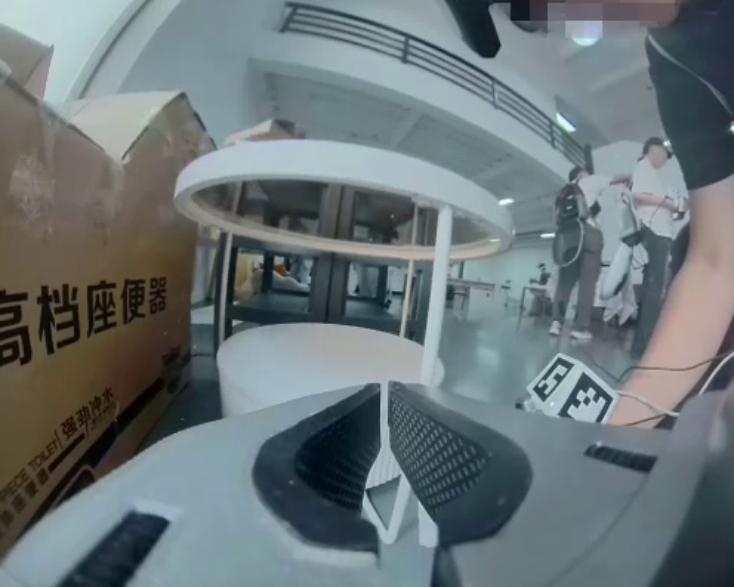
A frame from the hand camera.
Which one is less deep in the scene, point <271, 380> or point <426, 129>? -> point <271, 380>
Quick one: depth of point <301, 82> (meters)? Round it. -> 2.1 m
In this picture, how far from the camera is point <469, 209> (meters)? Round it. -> 0.2 m
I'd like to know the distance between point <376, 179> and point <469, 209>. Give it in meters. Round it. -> 0.1 m
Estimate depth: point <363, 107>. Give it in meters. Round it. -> 2.5 m
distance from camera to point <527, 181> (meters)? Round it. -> 3.4 m
